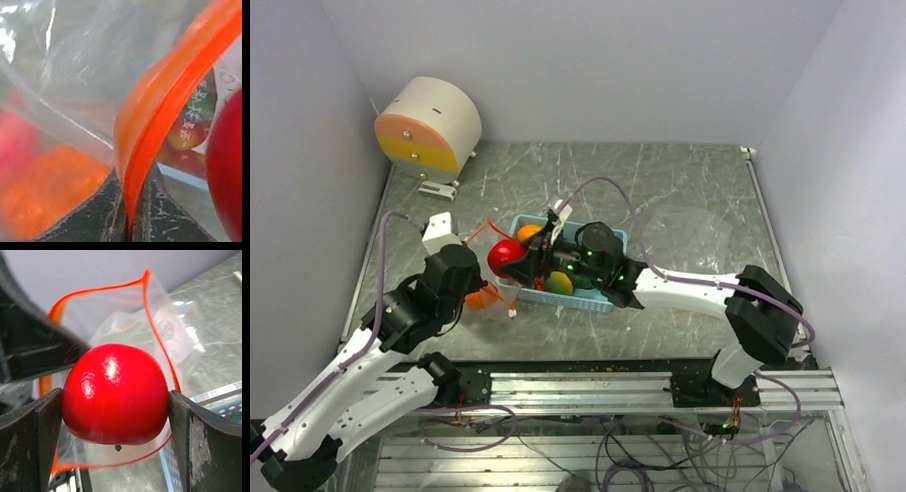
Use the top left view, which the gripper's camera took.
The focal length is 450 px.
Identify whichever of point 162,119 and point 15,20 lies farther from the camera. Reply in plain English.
Looks like point 15,20.

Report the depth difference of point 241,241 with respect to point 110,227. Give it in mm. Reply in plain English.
By about 52 mm.

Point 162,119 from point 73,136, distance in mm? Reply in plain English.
I'd say 207 mm.

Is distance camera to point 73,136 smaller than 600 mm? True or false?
True

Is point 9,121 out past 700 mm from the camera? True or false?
False

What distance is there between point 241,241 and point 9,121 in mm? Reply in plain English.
About 222 mm, straight-line.

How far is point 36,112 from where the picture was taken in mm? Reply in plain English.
Close to 332 mm.

